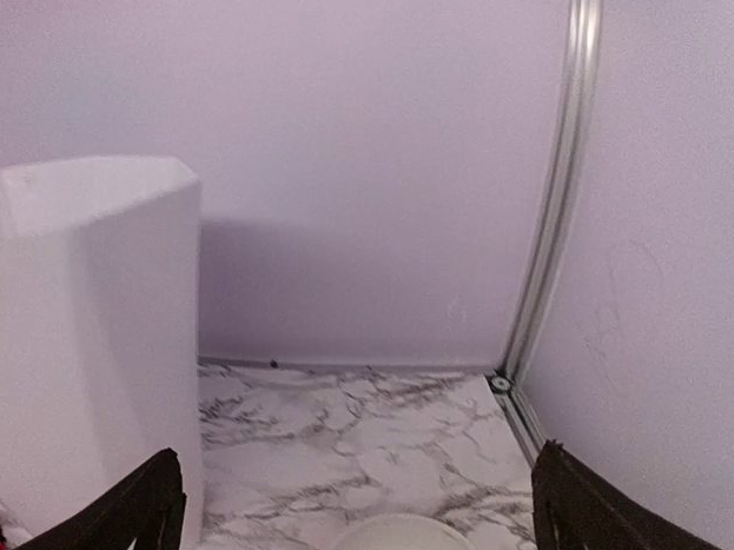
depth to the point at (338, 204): 467 millimetres
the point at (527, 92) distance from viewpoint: 429 millimetres
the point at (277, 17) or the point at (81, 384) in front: The point at (81, 384)
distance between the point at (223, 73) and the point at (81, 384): 370 millimetres
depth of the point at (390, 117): 430 millimetres
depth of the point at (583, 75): 403 millimetres
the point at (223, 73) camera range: 389 millimetres
